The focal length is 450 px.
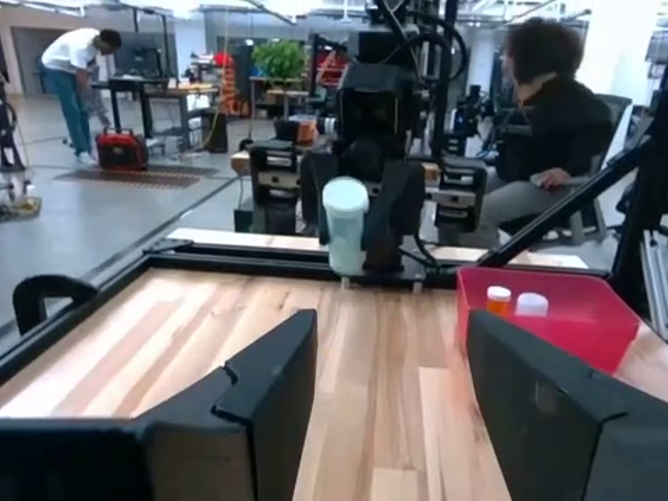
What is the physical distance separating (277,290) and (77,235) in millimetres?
3120

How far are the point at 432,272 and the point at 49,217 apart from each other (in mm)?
3787

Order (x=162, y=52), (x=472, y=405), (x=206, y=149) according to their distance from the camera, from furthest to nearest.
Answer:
(x=206, y=149) → (x=162, y=52) → (x=472, y=405)

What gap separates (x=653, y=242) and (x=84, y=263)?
9.680ft

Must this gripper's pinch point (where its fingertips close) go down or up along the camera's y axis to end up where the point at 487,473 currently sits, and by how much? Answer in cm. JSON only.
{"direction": "down", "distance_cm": 16.5}

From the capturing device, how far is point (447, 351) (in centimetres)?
52.8

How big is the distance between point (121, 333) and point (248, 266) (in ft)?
0.722

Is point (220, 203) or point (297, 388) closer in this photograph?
point (297, 388)

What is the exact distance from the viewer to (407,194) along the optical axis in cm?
35.6

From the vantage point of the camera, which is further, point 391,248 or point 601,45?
point 601,45

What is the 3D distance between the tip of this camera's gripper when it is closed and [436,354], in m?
0.441

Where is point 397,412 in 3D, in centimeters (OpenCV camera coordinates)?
(6.1, 15.6, 43.0)

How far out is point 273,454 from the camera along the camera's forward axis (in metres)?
0.069

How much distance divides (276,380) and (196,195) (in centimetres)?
443.2

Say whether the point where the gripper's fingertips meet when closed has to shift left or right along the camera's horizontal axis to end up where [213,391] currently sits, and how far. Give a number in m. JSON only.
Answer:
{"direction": "left", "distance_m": 0.034}

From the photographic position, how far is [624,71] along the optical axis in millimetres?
4170

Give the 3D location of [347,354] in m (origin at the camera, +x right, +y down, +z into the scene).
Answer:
(0.016, 0.120, 0.523)

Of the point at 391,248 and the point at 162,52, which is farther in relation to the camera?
the point at 162,52

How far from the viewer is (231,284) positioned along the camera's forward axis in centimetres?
69.3

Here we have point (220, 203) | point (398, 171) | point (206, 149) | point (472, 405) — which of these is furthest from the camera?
point (206, 149)

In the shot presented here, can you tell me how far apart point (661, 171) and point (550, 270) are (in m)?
0.211

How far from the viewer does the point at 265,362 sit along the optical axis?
0.076m

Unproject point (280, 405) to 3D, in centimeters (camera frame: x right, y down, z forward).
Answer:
(-0.9, 2.5, 7.3)

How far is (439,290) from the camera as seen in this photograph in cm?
68.4

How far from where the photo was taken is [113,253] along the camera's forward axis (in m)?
2.972

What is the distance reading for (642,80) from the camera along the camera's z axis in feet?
13.540

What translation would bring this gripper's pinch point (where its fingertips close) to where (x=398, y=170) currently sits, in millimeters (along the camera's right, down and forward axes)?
(36, -84, 253)
